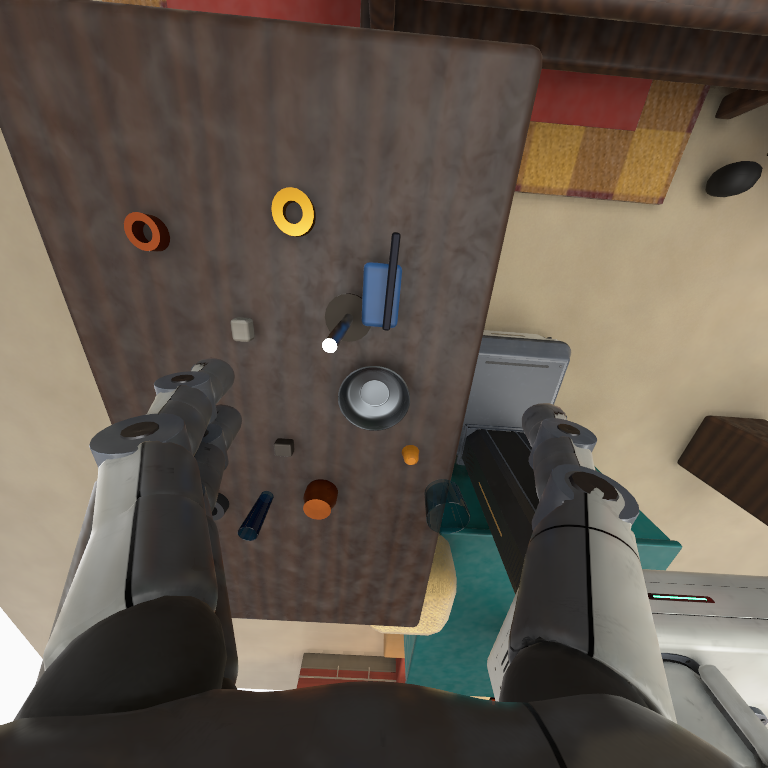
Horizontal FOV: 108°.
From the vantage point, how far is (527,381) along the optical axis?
1.077 metres

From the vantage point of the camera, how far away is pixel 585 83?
0.904 metres

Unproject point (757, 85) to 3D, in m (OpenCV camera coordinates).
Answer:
(1.048, -0.837, 0.772)

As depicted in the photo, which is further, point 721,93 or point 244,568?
point 721,93

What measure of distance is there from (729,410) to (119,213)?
7.924ft

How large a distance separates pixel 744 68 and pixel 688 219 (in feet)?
1.469

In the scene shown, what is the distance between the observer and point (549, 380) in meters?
1.075

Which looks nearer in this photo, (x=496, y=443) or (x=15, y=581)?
(x=496, y=443)

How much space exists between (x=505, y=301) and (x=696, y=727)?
1190mm

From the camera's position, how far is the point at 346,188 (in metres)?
0.380

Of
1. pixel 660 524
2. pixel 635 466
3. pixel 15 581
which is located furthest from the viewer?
pixel 15 581

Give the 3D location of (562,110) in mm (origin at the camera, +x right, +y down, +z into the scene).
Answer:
(605, -926, 932)

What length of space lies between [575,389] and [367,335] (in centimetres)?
134.6

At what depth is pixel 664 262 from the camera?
1141 mm

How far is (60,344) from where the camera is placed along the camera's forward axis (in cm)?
130.0

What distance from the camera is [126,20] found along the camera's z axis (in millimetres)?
317

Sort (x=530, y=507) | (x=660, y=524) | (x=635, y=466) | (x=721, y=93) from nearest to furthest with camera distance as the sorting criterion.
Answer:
1. (x=530, y=507)
2. (x=721, y=93)
3. (x=635, y=466)
4. (x=660, y=524)

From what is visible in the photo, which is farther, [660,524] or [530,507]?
[660,524]

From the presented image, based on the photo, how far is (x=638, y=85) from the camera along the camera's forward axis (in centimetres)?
90.5

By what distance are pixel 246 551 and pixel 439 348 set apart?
0.677 meters

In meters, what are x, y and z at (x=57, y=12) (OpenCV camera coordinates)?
(-0.374, -0.425, 0.315)

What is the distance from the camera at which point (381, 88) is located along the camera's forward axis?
338 mm

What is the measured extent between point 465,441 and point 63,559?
2866 millimetres
